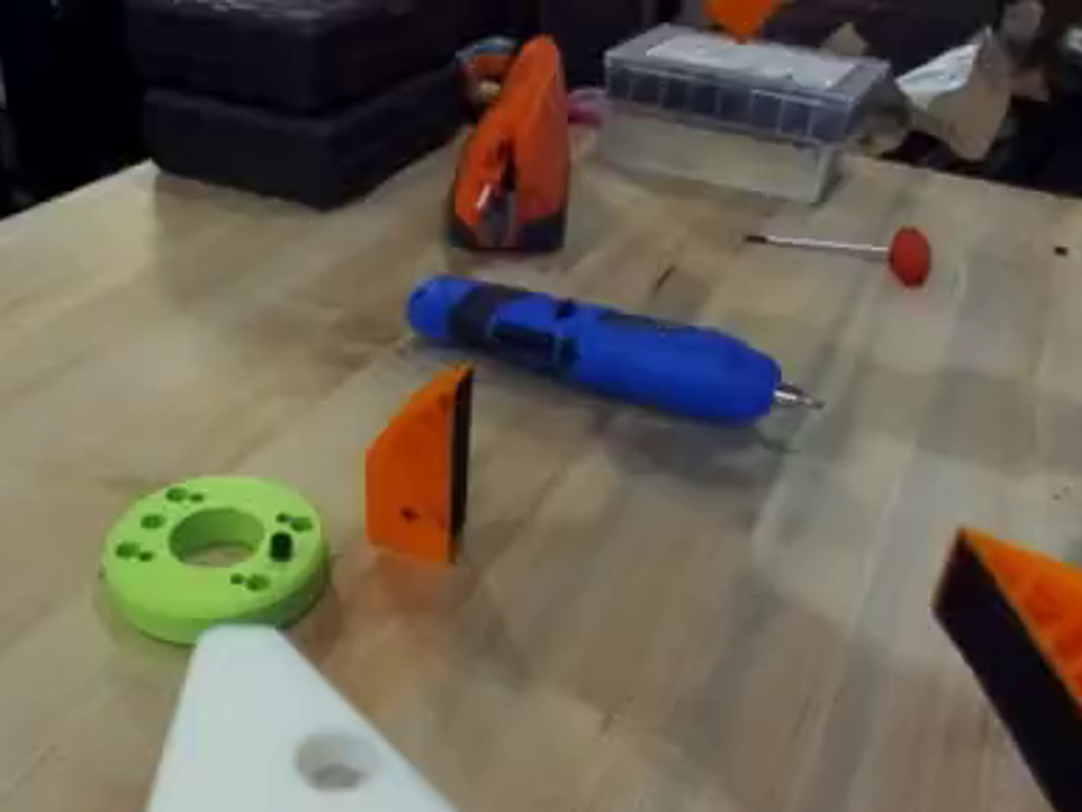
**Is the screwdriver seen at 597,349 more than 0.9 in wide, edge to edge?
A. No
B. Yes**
B. Yes

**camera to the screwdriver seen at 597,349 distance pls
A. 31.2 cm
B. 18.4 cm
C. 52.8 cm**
C. 52.8 cm

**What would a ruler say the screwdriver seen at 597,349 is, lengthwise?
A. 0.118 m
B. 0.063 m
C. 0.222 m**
C. 0.222 m

